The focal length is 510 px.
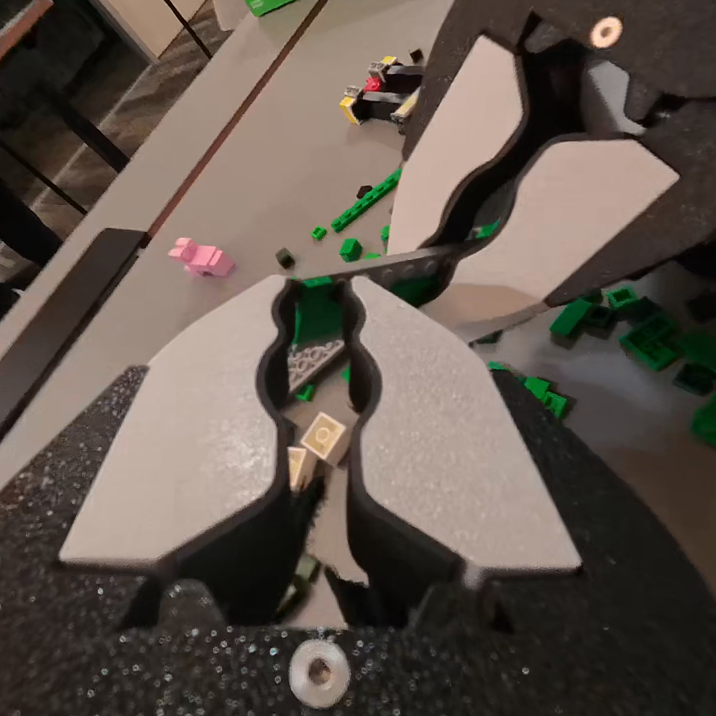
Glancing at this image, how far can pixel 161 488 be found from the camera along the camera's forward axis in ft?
0.23

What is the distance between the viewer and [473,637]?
0.184 feet

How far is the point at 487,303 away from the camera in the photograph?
0.15 metres

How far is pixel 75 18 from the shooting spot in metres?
3.22

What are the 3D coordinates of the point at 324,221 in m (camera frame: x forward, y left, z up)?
(0.313, 0.023, 0.088)

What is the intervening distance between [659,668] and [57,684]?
6.1 centimetres

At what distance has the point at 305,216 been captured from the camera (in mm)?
324

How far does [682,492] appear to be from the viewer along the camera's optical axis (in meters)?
0.16

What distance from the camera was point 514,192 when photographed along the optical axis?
13.5cm

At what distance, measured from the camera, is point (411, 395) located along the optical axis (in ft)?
0.30

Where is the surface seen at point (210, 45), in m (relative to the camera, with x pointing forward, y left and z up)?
(3.075, 0.972, 2.040)

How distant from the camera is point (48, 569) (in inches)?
2.40

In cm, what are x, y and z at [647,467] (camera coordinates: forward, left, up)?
(16.8, -8.6, -3.2)
